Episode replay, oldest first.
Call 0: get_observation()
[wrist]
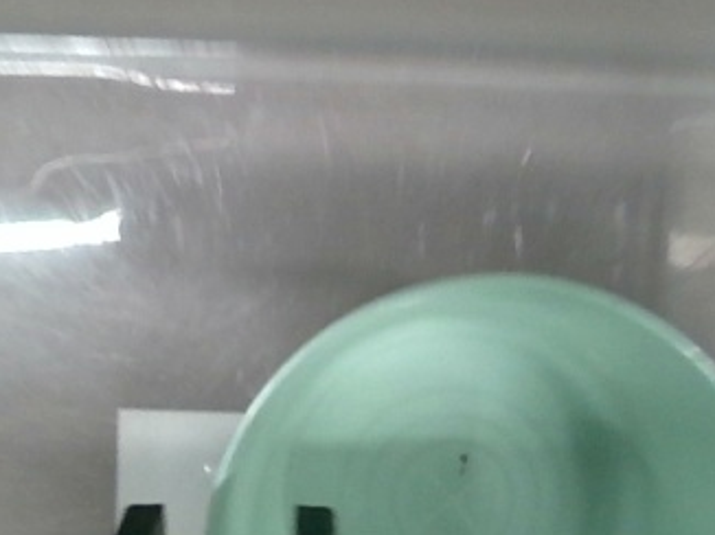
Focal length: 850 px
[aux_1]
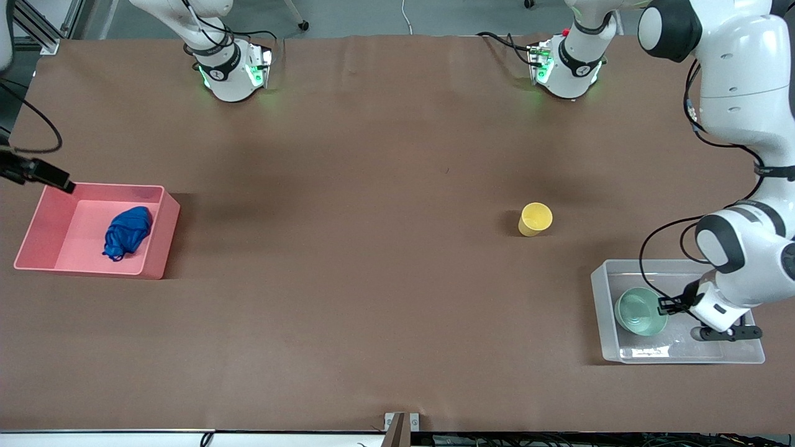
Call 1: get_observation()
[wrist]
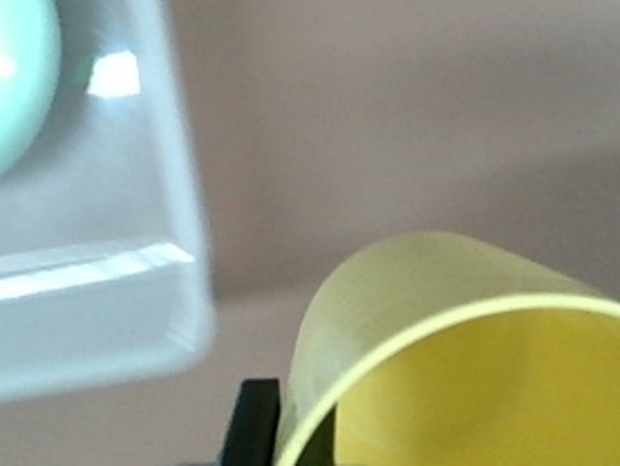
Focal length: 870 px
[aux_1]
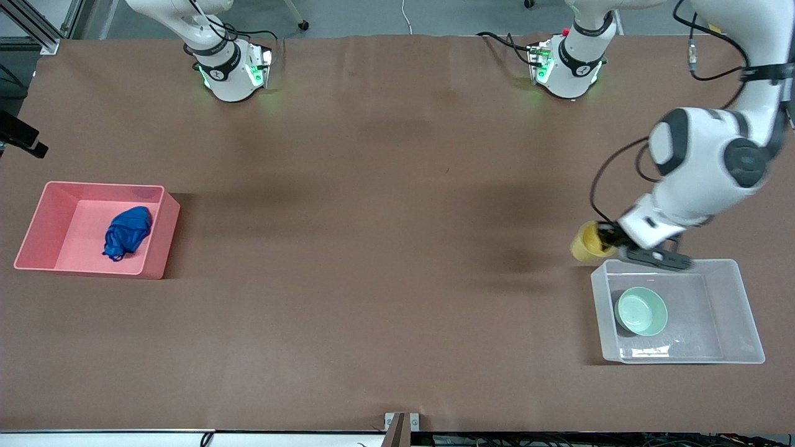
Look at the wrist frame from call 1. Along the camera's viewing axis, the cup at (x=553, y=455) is 20 cm out.
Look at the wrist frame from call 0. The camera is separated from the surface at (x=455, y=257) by 22 cm.
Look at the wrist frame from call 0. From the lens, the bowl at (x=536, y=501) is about 22 cm away.
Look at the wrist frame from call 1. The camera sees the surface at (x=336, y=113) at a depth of 35 cm.
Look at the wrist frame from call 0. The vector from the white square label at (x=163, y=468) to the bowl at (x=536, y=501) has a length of 10 cm.
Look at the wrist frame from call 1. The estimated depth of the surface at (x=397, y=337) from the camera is 13 cm.
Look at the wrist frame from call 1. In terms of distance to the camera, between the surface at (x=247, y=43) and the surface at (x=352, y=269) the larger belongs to the surface at (x=247, y=43).
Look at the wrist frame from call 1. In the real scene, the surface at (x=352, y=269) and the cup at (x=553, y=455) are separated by 6 cm, point to point.
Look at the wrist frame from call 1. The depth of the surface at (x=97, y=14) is 34 cm.
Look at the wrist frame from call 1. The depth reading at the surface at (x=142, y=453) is 37 cm.
